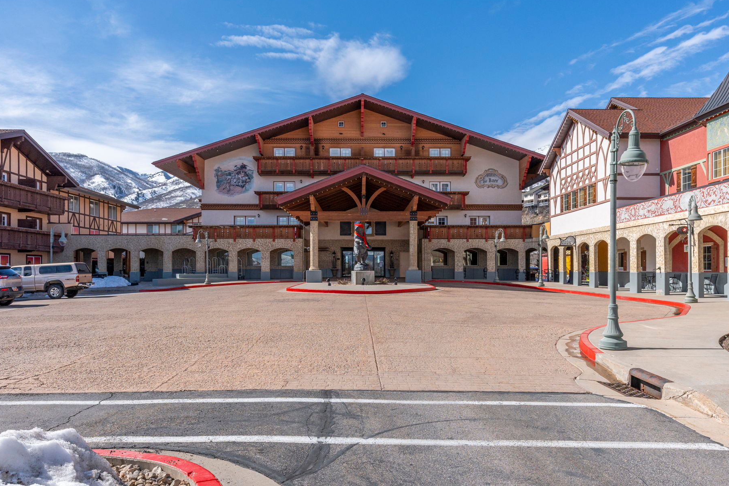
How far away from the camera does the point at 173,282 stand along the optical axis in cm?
3642

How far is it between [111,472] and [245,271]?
35786 mm

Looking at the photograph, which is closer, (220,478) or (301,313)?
(220,478)

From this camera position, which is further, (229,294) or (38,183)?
(38,183)

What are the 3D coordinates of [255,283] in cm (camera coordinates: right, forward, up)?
(-781, 3437, -287)

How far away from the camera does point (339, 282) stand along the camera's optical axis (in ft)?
97.7

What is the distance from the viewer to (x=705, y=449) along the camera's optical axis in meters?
4.49

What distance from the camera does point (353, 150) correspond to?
40897mm

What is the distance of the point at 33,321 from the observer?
1406cm

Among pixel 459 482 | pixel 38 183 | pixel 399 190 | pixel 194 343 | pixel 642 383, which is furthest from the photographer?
pixel 38 183

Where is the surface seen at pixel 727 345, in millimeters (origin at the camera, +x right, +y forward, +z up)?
(6903, 8864, -1944)

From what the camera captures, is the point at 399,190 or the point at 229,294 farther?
the point at 399,190

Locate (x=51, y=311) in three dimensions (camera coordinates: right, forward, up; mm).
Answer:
(-10957, 17067, -2377)

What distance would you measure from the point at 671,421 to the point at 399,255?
34089 millimetres

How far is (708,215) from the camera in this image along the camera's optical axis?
18.8 m

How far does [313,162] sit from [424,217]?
543 inches

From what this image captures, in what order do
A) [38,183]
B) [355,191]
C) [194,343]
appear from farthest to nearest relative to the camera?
1. [38,183]
2. [355,191]
3. [194,343]

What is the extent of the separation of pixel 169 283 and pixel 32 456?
35325 millimetres

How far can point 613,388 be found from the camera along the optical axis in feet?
22.3

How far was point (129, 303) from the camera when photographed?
19715 millimetres

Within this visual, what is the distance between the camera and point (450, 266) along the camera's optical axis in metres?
39.9

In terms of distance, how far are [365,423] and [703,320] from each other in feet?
37.0

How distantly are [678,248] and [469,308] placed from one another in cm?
1630
